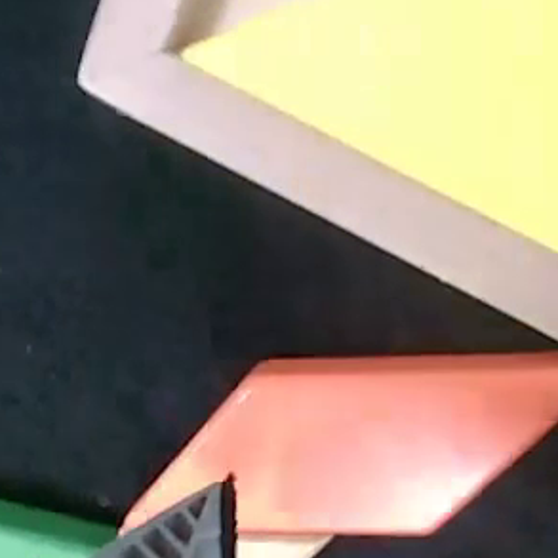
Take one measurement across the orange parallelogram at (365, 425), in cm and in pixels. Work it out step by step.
Actual span ≈ 2.7 cm
Endpoints: (364, 359), (368, 534)
Span in pixels = √((368 − 364)² + (534 − 359)²) = 175 px
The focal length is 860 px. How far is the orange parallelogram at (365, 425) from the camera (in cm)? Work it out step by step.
Depth = focal length × actual span ÷ span in pixels = 860 × 2.7 ÷ 175 = 13.3 cm
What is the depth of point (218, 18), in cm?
11.4
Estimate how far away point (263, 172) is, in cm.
11.8
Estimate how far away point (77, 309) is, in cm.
13.2
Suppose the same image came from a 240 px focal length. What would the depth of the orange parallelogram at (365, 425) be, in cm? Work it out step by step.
Depth = focal length × actual span ÷ span in pixels = 240 × 2.7 ÷ 175 = 3.7 cm
